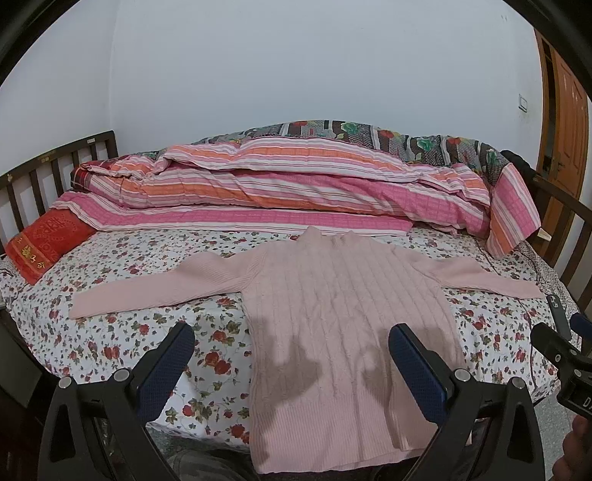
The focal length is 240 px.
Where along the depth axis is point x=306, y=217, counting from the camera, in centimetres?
66.1 cm.
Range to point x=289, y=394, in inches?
9.7 in.
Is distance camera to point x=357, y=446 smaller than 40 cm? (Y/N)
Y.
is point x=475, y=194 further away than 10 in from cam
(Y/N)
Y.
